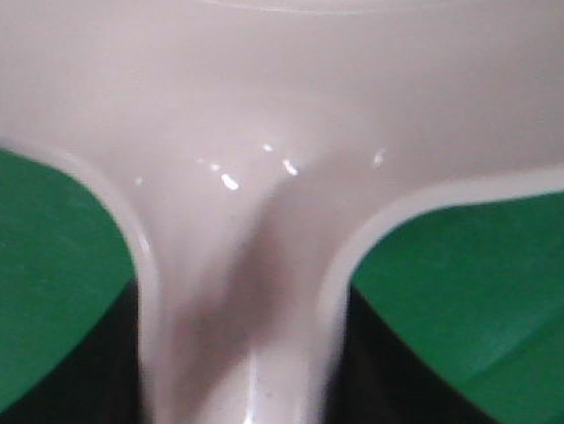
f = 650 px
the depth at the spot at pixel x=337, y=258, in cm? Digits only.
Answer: 12.1
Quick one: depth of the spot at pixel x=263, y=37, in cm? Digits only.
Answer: 13.1
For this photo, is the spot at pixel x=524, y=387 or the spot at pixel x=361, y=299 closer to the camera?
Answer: spot at pixel x=361, y=299
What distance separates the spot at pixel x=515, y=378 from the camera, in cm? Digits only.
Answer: 22.3
